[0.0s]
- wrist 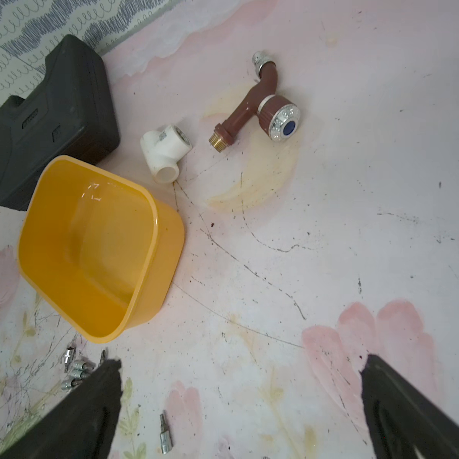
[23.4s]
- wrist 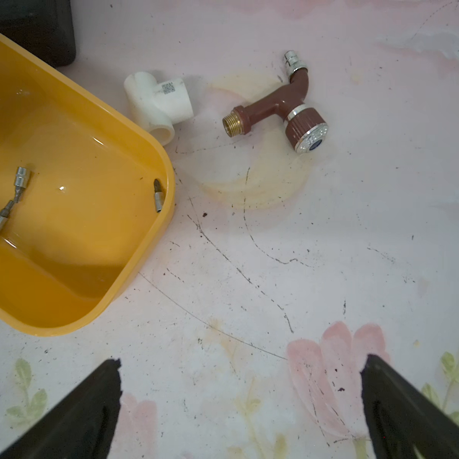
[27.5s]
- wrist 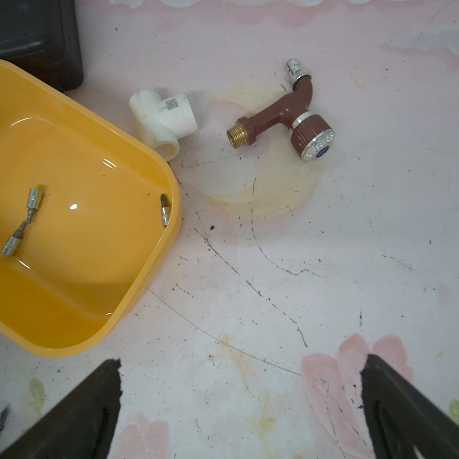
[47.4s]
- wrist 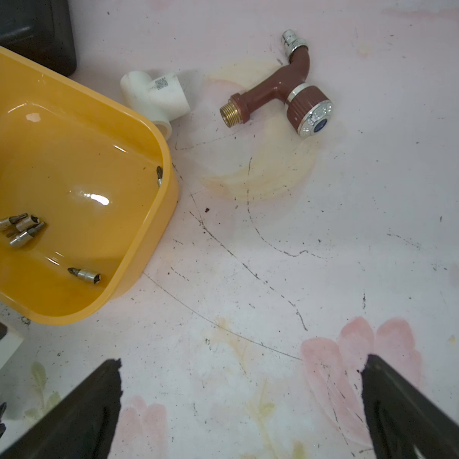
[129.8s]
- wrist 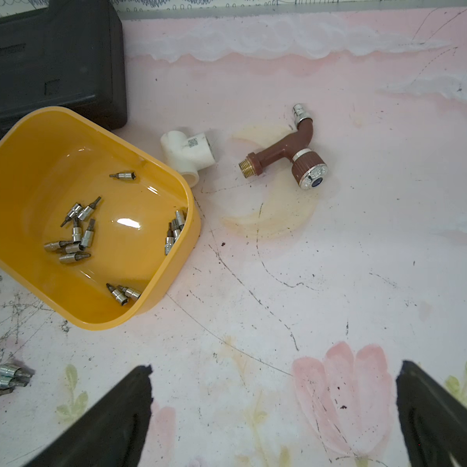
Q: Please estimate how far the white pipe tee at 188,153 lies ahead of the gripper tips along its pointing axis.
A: 25.2cm
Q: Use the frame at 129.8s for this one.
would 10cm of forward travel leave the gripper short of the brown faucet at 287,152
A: yes
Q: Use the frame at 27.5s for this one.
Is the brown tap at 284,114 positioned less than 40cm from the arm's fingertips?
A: yes
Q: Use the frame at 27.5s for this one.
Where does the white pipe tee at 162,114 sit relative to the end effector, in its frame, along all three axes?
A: left: 7.6cm, up: 6.5cm, forward: 20.3cm
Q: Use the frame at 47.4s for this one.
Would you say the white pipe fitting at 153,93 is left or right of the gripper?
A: left
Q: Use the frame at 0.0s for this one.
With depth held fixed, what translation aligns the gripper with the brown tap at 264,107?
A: right: 2.4cm, up: 7.0cm
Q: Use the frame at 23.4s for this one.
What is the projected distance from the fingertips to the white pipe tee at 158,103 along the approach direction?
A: 20.5cm
